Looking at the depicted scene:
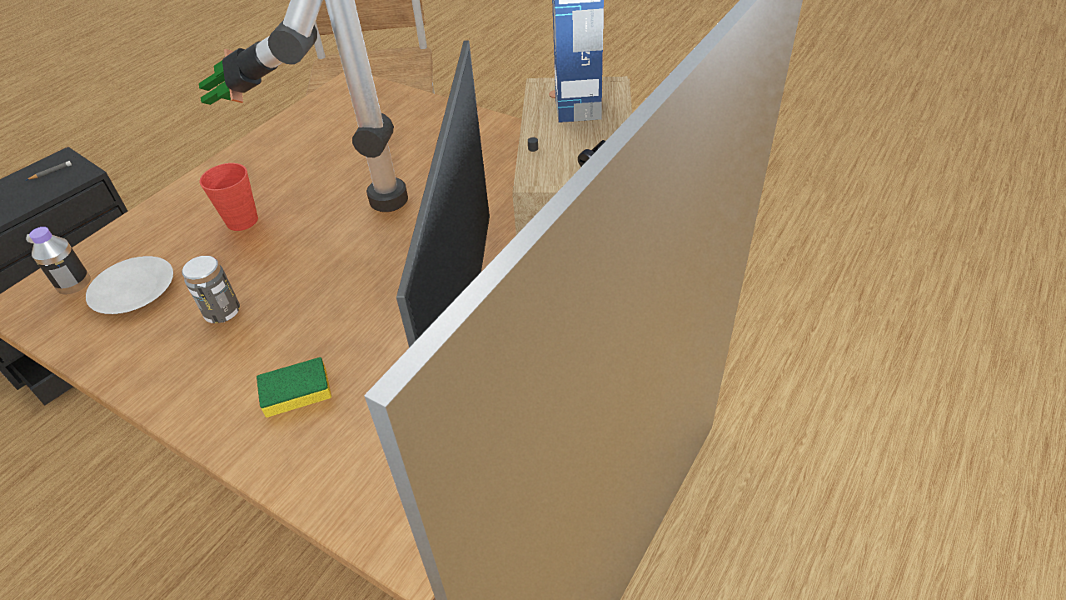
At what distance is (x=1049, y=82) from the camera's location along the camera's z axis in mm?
3202

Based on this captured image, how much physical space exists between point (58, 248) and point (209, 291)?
1.038 ft

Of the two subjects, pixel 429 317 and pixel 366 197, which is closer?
pixel 429 317

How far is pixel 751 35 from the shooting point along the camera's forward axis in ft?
3.272

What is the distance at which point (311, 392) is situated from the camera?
1097mm

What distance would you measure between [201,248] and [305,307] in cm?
29.1

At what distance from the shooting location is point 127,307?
1273 millimetres

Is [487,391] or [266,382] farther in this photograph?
[266,382]

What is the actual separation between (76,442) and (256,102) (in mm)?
1894

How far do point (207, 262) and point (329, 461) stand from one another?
40.8cm

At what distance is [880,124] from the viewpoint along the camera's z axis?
304.0 cm

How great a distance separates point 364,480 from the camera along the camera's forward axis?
3.336 ft

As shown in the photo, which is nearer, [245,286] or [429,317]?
[429,317]

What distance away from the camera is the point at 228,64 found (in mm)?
1278

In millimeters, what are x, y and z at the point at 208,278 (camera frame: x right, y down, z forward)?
(-525, -34, 1180)

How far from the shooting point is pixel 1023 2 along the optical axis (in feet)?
12.330

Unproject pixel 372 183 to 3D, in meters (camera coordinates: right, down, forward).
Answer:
(-0.320, -0.232, 1.454)
